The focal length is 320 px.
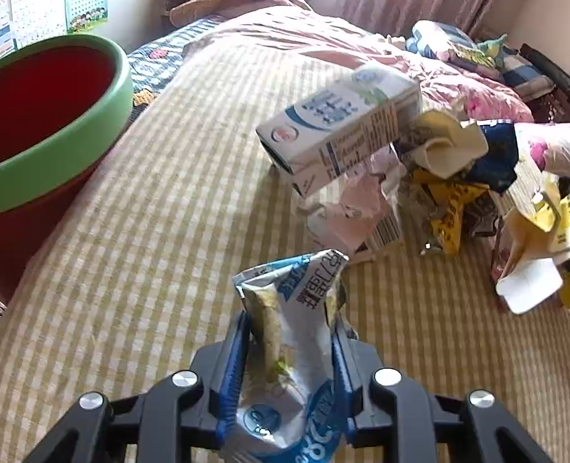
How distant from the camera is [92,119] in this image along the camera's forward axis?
157mm

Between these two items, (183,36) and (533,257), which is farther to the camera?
(183,36)

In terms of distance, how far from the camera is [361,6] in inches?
81.09

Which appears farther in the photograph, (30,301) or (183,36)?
(183,36)

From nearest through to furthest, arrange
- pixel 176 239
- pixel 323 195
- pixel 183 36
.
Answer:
pixel 176 239 → pixel 323 195 → pixel 183 36

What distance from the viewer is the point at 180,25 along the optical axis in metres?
1.413

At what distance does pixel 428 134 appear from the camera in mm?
185

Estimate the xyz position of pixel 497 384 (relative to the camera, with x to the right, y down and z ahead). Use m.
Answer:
(0.141, 0.100, 0.156)

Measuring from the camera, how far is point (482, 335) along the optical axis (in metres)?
0.179

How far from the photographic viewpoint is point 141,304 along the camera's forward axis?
0.481 ft

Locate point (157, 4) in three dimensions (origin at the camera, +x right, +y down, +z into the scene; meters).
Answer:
(-1.016, -1.815, 1.897)

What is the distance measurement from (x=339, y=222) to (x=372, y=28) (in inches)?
106.68

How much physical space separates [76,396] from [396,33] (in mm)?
2856

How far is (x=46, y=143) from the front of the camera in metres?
0.131

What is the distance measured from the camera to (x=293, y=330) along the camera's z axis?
9.9 cm

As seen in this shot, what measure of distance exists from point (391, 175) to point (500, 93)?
1.411m

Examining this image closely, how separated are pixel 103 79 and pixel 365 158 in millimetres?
244

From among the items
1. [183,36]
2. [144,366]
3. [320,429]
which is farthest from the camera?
[183,36]

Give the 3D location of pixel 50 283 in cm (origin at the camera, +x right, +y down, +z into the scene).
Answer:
(-12.9, 2.7, 13.8)

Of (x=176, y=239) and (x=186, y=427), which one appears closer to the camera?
(x=186, y=427)

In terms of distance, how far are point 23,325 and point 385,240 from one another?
0.210m

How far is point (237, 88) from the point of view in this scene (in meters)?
0.293

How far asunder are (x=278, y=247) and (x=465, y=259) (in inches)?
5.83
